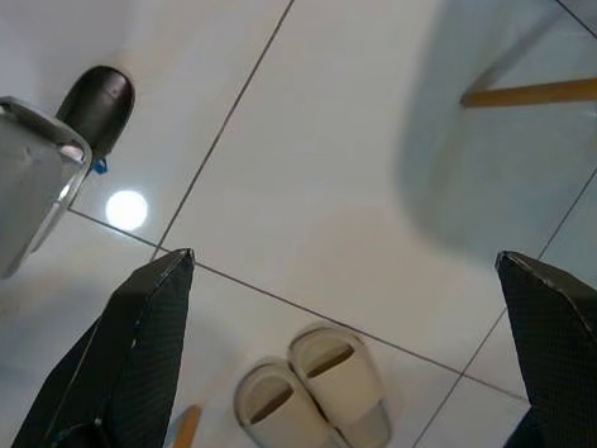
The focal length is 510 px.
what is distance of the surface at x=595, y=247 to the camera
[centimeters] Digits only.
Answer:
94.7
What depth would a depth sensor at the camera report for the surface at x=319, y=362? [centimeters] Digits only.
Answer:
84.8
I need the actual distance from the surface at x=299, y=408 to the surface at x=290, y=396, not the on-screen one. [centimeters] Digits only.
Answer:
2.7
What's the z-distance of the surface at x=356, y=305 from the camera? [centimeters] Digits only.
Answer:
83.2
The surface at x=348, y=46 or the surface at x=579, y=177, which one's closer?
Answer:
surface at x=348, y=46
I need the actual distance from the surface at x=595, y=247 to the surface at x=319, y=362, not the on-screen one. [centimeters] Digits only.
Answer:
56.0
